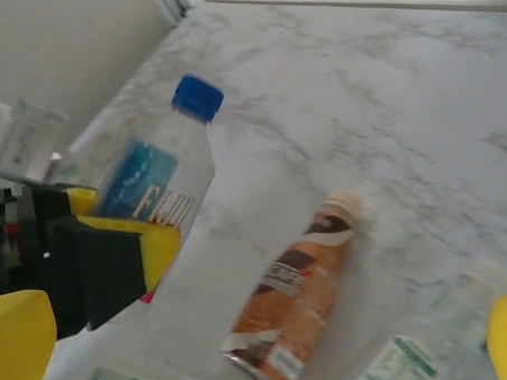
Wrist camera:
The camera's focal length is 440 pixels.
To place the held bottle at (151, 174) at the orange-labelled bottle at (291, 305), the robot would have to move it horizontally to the right in the image.
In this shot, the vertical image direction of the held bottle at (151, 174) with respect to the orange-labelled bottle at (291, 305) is up.
